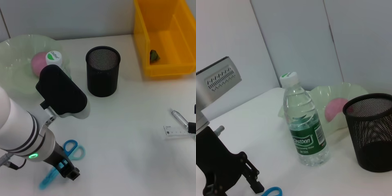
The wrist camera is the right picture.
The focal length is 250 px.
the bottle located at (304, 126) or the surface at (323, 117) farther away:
the surface at (323, 117)
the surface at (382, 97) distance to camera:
0.42 m
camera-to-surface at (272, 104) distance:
0.86 m
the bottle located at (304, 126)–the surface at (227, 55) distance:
0.58 m
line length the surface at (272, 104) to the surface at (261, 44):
0.28 m
